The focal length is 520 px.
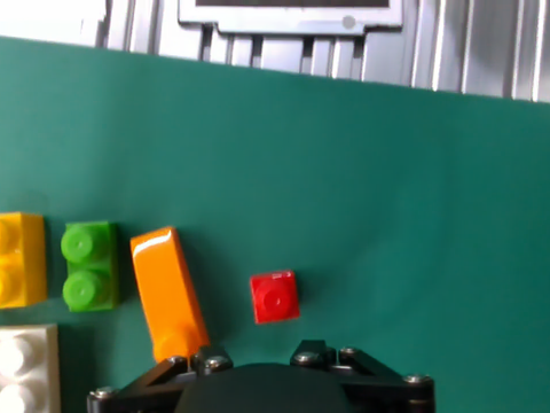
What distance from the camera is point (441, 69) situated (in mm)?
408

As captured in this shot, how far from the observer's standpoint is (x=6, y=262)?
1.145 feet

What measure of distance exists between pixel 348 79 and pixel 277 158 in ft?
0.269

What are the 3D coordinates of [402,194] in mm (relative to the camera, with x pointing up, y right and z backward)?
(9, 99, -401)

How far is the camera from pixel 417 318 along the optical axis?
1.308 ft

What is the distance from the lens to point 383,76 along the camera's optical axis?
0.406m

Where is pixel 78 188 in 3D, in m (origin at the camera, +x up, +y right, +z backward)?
(0.014, -0.150, -0.395)

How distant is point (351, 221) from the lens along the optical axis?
400 millimetres

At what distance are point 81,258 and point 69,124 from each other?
0.361 feet

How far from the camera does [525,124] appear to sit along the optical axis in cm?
40.4

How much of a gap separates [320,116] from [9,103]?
0.238 meters

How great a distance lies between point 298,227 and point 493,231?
0.492 feet

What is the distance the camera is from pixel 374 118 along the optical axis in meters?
0.402

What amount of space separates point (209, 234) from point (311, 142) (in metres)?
0.106

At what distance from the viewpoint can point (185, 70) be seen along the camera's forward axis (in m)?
0.400

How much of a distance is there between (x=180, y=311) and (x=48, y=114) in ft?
0.603

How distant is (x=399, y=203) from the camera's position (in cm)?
40.1

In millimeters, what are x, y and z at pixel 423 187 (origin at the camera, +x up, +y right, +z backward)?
(15, 114, -402)
